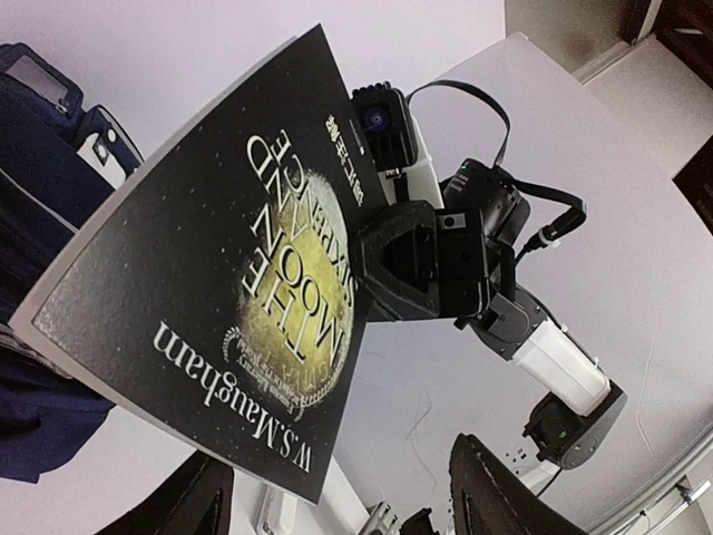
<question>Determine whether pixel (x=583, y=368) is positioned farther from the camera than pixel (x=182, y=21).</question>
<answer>no</answer>
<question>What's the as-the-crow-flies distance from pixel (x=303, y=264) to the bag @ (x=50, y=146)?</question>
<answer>about 29.2 cm</answer>
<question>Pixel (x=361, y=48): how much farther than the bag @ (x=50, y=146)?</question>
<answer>about 42.3 cm</answer>
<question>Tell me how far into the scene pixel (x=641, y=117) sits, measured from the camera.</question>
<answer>about 108.7 cm</answer>
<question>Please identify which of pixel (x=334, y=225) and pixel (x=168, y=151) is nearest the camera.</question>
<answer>pixel (x=168, y=151)</answer>
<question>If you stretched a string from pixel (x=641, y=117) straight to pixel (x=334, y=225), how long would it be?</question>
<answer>about 157.7 cm</answer>
